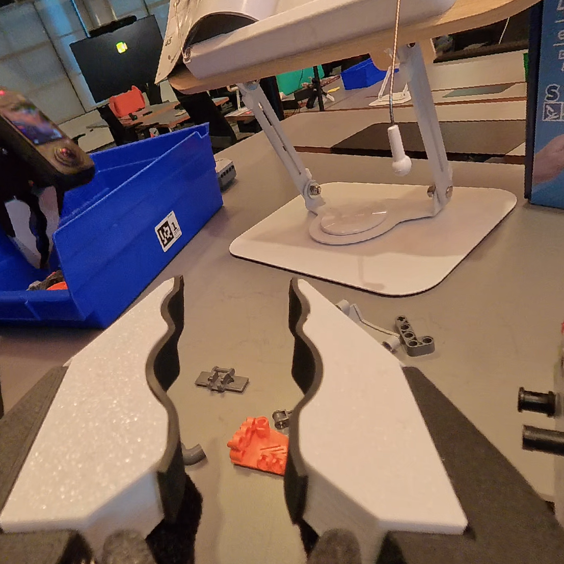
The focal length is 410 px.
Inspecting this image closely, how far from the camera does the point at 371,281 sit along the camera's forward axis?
0.321 m

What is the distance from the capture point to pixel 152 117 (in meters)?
4.838

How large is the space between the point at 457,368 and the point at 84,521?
0.722 ft

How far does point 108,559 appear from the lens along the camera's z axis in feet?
0.167

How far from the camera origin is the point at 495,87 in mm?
1818

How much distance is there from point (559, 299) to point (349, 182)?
0.290 meters

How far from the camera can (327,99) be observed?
103.32 inches

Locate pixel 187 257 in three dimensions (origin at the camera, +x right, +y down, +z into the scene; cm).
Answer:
(-10.9, -2.5, 45.5)

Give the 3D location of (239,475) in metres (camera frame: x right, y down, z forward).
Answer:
(-0.024, 0.103, 0.206)

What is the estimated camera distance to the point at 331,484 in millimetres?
66

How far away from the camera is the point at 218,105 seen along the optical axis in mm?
3798

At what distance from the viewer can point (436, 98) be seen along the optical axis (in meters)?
2.006

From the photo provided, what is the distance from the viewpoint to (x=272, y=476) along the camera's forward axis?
0.663 feet

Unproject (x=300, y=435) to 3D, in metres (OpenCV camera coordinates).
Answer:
(0.003, 0.029, 0.075)

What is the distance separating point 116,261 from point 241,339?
153 millimetres
